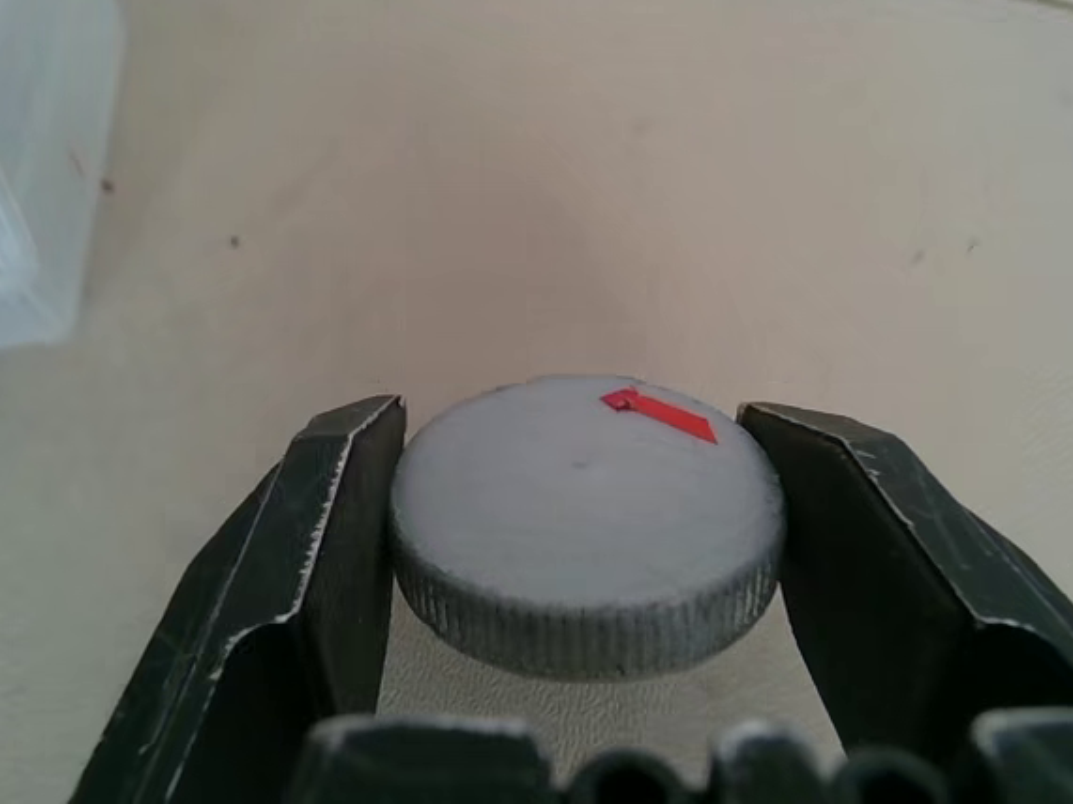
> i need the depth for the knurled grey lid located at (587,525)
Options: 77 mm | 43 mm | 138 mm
77 mm
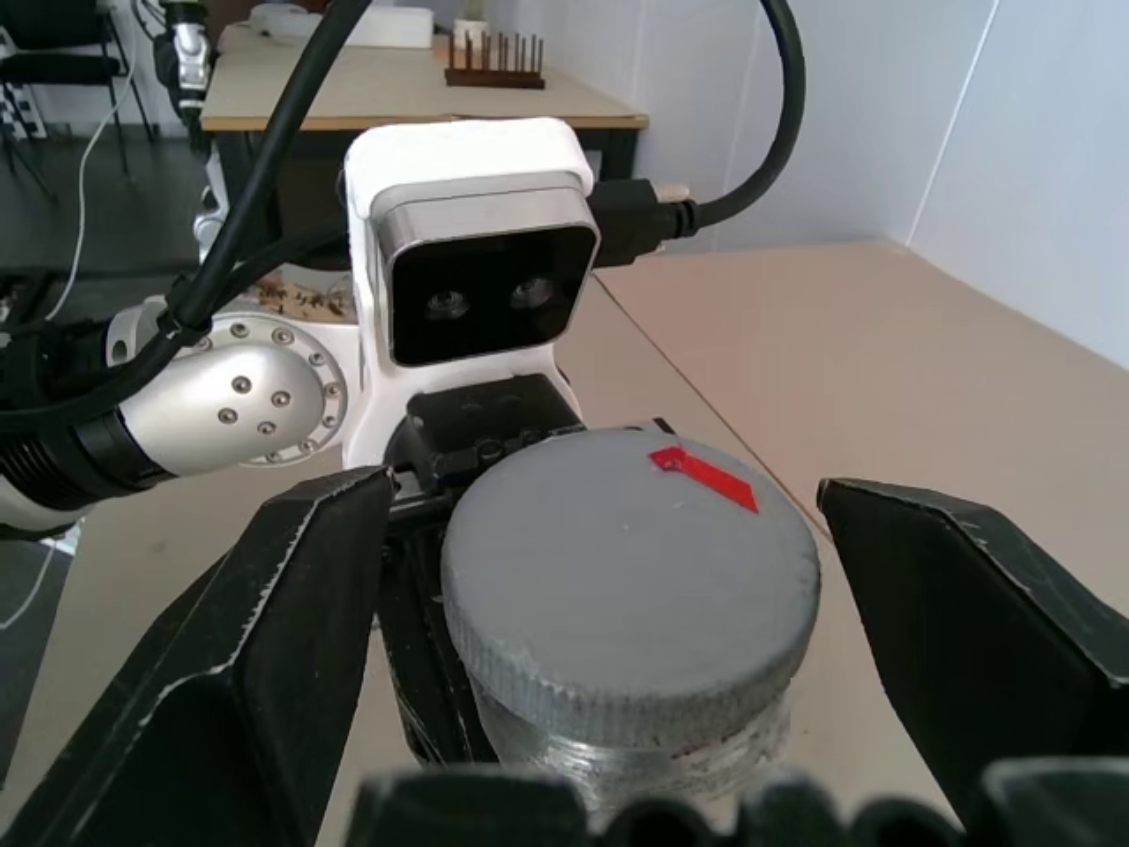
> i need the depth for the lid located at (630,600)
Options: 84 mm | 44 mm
84 mm
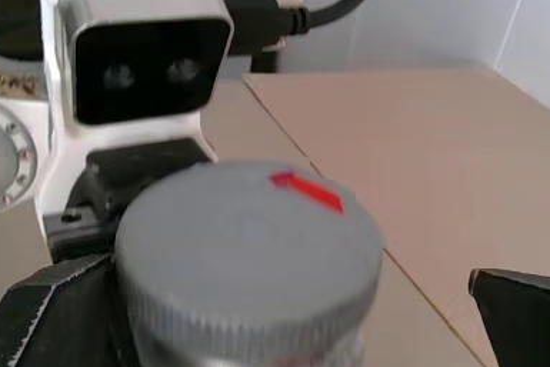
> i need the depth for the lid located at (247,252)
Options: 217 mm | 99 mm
99 mm
